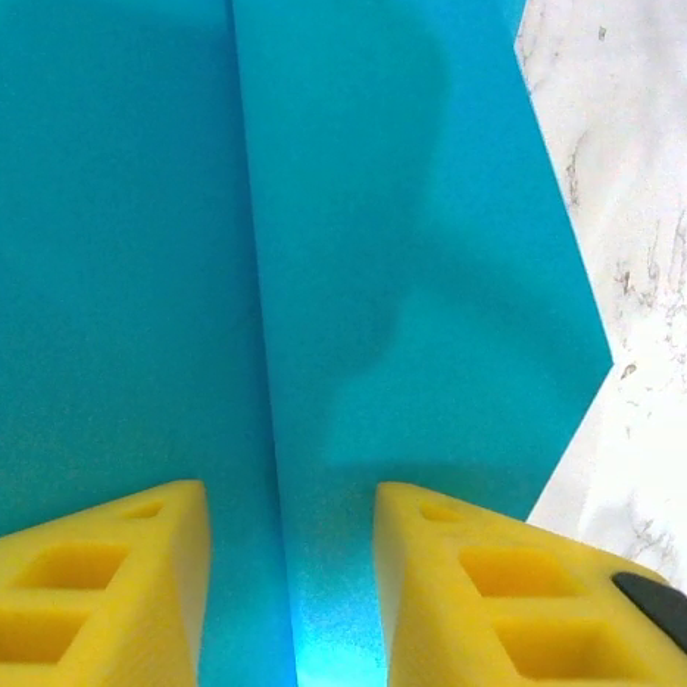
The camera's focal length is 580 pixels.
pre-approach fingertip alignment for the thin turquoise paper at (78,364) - 2.8 cm to the left; 3.2 cm up.
